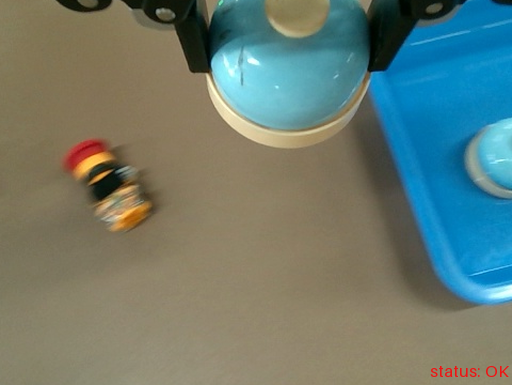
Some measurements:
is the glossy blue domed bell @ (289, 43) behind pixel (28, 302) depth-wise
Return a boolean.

false

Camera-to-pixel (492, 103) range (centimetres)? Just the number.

36.3

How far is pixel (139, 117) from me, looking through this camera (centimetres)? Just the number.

39.0

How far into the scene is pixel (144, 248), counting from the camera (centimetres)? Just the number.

34.7

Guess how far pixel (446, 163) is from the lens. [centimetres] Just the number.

34.8

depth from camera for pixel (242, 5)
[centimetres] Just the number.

13.2

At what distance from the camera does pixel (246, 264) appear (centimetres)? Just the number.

33.5

